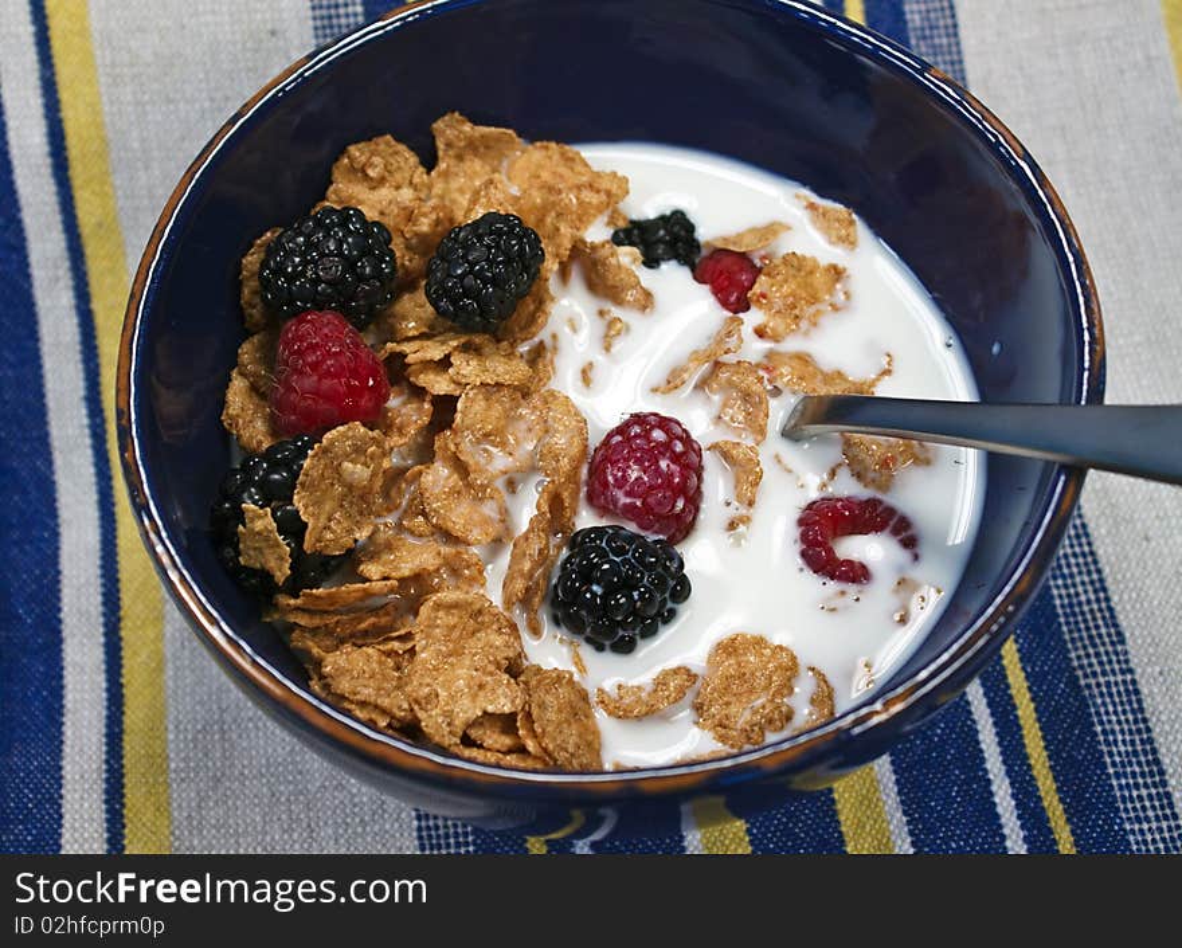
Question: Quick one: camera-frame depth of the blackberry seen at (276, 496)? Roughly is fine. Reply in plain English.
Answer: Looking through the camera, the blackberry seen at (276, 496) is about 13 in away.

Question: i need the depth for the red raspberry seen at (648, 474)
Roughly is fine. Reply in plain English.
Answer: The z-distance from the camera to the red raspberry seen at (648, 474) is 13 in.

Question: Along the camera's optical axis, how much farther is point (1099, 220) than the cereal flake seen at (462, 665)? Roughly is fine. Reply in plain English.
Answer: The extra depth of point (1099, 220) over the cereal flake seen at (462, 665) is 3 in.

